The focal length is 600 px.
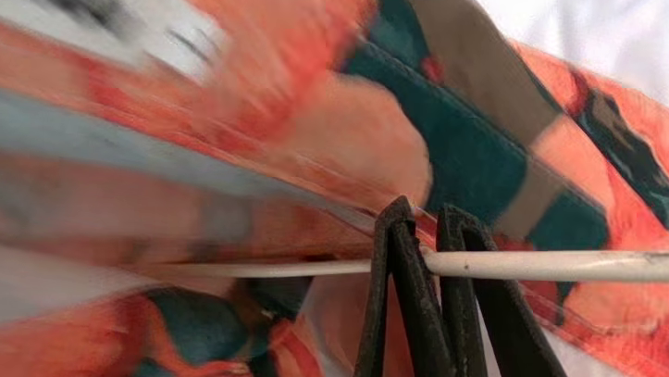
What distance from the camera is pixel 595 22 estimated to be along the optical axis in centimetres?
37.4

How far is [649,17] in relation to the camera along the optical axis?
36.3 centimetres

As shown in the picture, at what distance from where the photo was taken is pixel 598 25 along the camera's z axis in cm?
37.3

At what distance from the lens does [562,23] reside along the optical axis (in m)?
0.381
